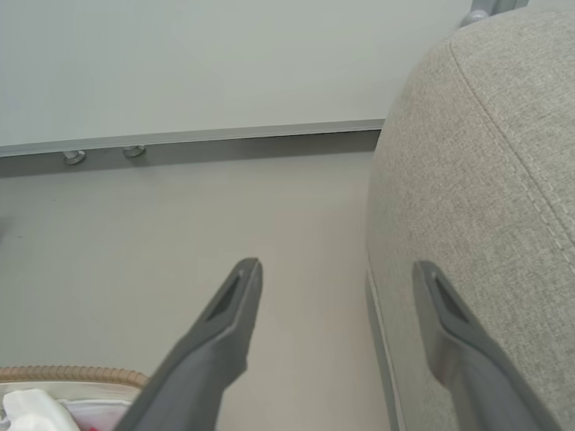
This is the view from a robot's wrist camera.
Please tell me the depth of the point at (x=189, y=364) as seen from the camera.
Approx. 3 inches

Checking: how far is the point at (x=75, y=286) from my camera right now?
Approx. 22 inches

Which is closer to the camera if you compare the point at (x=546, y=89) and the point at (x=259, y=400)?
The point at (x=546, y=89)

Is the gap between the camera and the point at (x=154, y=167) smaller than 50 inches? (Y/N)
Y

What's the camera depth reading for the point at (x=219, y=98)?
Approx. 23 inches

What's the camera depth reading for the point at (x=110, y=336)?
Approx. 19 inches

